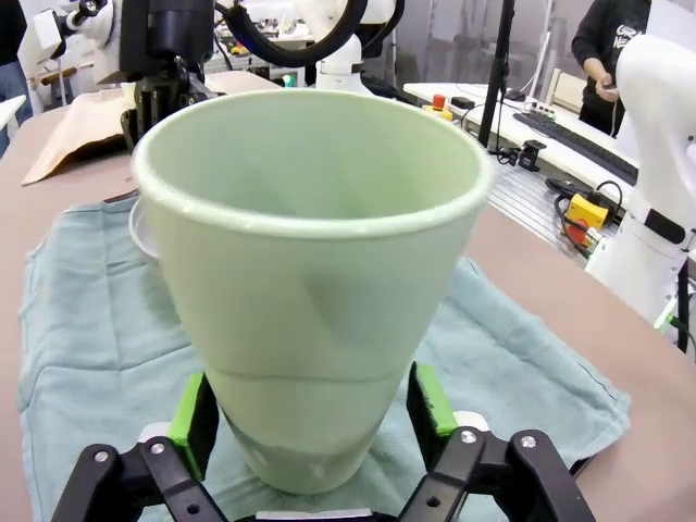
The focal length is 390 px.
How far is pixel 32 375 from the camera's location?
0.199 meters

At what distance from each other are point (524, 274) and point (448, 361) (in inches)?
5.89

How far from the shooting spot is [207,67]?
199.3 cm

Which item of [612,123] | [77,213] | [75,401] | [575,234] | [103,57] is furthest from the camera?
[612,123]

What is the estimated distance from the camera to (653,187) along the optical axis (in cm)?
35.5

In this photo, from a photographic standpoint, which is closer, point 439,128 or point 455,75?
point 439,128

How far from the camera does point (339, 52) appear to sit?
0.851 metres

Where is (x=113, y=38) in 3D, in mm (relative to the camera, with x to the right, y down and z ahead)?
(-157, -161, 209)

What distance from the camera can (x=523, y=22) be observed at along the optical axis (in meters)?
2.565

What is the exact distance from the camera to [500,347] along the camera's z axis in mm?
240

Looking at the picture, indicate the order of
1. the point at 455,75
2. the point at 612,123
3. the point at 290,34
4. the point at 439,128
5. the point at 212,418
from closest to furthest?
the point at 439,128 < the point at 212,418 < the point at 612,123 < the point at 290,34 < the point at 455,75

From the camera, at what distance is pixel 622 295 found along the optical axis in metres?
0.428

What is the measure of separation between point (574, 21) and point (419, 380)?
10.937 ft

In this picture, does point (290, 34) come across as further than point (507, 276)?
Yes

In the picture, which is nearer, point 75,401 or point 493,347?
point 75,401

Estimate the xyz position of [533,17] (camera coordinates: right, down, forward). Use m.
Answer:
(1.563, -2.036, 2.458)

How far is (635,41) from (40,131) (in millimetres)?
996

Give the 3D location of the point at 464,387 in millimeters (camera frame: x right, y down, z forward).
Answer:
(75, 71, 222)

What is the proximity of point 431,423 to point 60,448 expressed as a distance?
0.617 feet

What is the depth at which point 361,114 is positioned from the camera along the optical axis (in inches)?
4.27

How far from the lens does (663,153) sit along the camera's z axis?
32.5 cm

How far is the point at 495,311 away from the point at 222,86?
79.3cm
